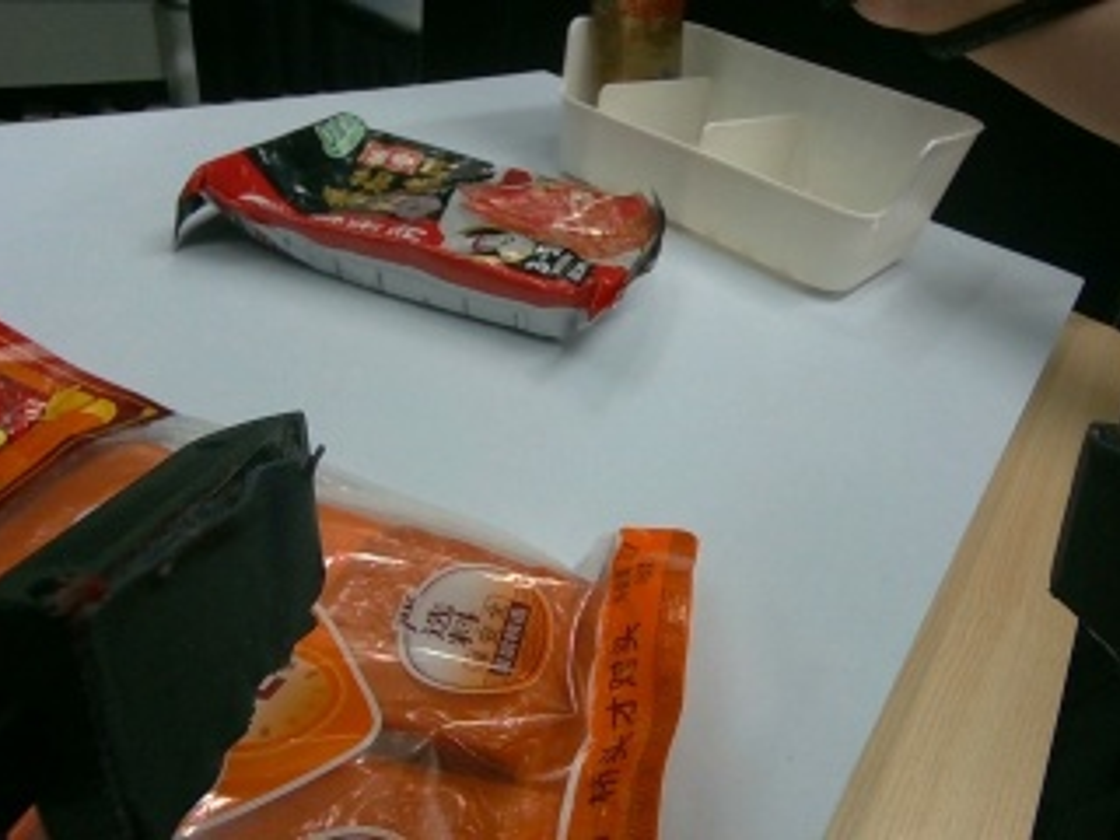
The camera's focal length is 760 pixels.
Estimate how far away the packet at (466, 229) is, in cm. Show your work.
Actual size ~ 19.3 cm
Endpoints: (209, 164), (643, 275)
Size in pixels = sqrt((643 - 209)**2 + (275 - 164)**2) = 448 px
Distance = focal length * actual size / size in pixels = 760 * 19.3 / 448 = 32.7 cm
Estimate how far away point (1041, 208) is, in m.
0.593
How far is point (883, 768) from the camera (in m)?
0.212
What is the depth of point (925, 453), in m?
0.316
